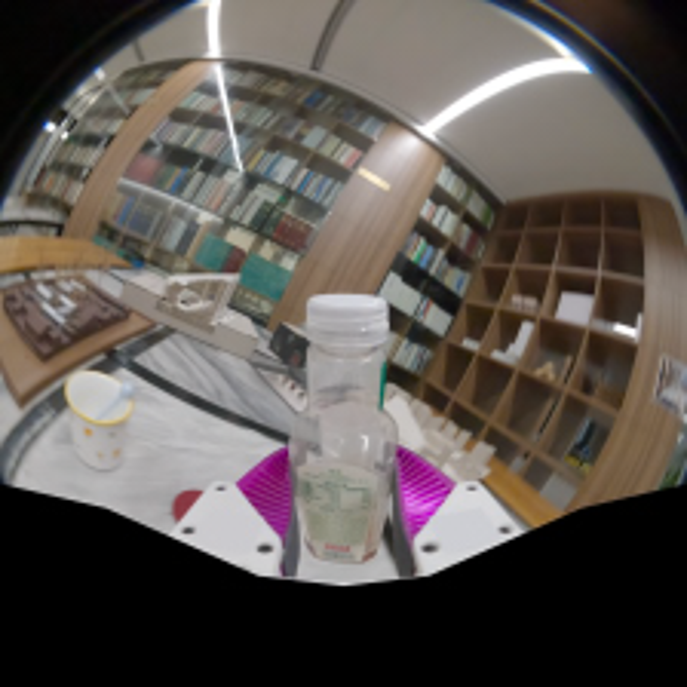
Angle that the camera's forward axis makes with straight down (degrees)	84 degrees
